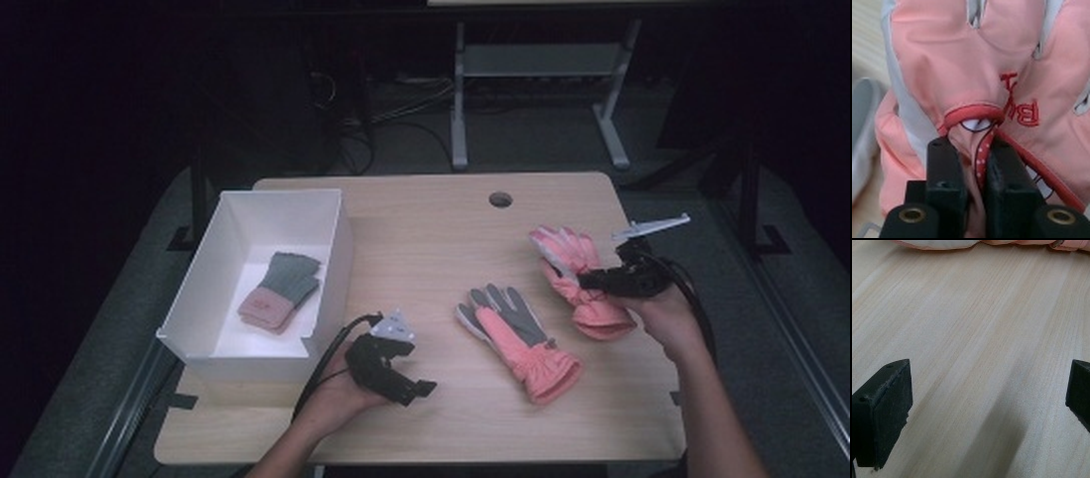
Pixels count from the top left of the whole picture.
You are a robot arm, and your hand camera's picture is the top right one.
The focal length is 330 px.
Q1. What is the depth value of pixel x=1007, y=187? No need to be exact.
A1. 3 inches, roughly.

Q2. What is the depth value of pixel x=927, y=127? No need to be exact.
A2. 4 inches, roughly.

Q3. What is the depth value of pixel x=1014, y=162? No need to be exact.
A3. 3 inches, roughly.

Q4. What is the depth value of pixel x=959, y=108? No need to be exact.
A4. 4 inches, roughly.

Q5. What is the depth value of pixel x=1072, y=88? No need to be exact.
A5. 5 inches, roughly.

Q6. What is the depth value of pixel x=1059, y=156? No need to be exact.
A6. 4 inches, roughly.

